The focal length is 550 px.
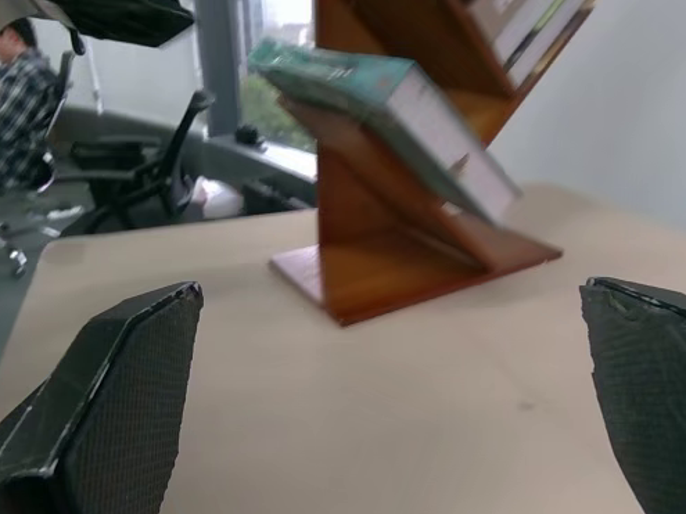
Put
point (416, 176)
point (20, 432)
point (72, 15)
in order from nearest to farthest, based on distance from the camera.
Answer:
point (20, 432)
point (72, 15)
point (416, 176)

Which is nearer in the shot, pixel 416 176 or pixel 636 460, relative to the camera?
pixel 636 460

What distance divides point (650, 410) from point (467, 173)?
0.346 metres

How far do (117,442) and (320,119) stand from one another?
427mm

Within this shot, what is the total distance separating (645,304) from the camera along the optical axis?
83mm

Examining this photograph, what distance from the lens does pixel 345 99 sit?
391mm

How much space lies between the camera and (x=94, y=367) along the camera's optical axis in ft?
0.223

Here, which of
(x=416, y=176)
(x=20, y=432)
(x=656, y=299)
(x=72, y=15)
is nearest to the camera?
(x=20, y=432)

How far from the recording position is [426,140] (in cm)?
38.2

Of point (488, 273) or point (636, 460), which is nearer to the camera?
point (636, 460)

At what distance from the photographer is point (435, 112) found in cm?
37.6

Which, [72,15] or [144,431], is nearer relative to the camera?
[144,431]

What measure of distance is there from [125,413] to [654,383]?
0.240ft

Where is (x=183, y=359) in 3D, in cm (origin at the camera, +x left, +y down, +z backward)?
(2.8, 1.8, -9.5)

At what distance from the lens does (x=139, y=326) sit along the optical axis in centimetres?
7.7

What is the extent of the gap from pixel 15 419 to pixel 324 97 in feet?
1.261

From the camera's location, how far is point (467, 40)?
455 mm

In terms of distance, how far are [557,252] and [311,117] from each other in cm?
30.3

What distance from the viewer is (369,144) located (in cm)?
44.0

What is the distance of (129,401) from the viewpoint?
0.071 m

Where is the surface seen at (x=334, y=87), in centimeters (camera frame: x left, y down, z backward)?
(0.6, -12.2, -38.9)

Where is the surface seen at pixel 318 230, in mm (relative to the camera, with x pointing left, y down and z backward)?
(29, -31, -627)
